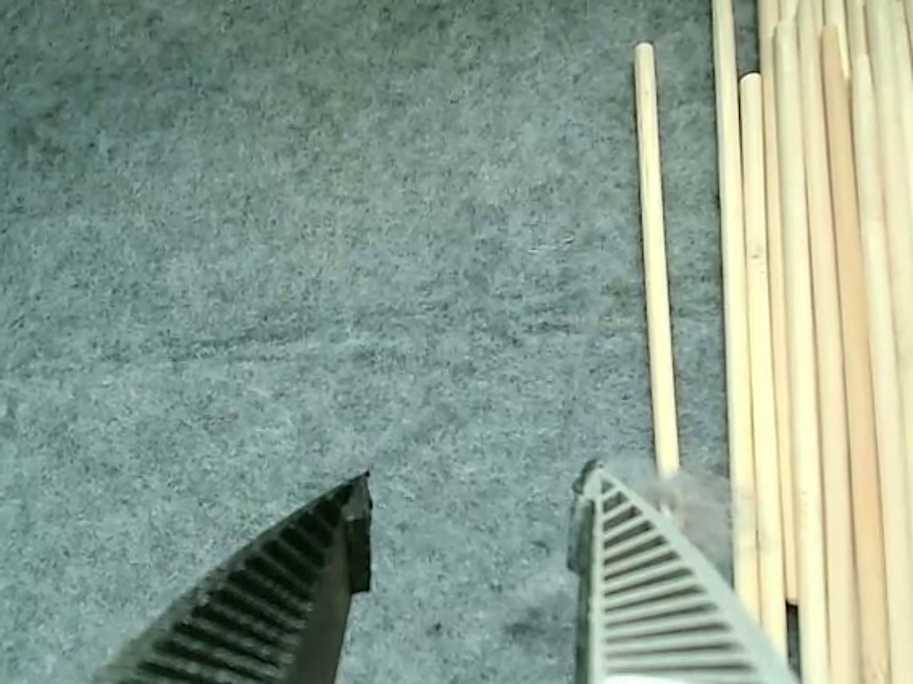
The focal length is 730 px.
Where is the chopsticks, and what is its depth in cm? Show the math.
Pixel: (654, 257)
Endpoints: (641, 44), (668, 471)
Size in pixels = √((668 - 641)² + (471 - 44)²) = 428 px
Real size ≈ 12.3 cm
Depth = focal length × real size / size in pixels = 730 × 12.3 / 428 = 21.0 cm
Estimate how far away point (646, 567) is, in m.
0.102
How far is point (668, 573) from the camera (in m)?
0.100
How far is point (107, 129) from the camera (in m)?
0.260
